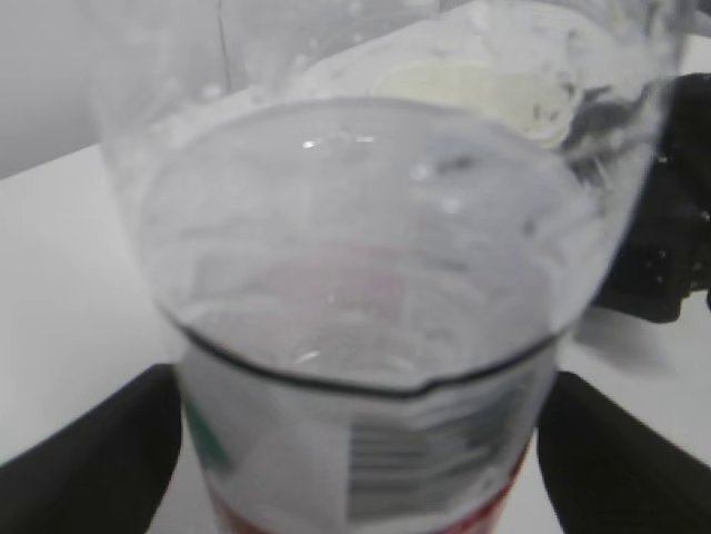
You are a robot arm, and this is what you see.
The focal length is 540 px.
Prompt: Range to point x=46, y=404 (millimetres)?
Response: 197 mm

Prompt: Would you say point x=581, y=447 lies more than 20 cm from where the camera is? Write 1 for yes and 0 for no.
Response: 0

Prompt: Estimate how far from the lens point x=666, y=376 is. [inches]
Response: 9.3 in

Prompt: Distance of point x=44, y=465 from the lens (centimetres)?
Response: 7.8 cm

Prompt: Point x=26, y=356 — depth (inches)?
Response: 8.4 in

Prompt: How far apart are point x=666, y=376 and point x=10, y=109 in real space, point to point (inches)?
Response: 15.5 in

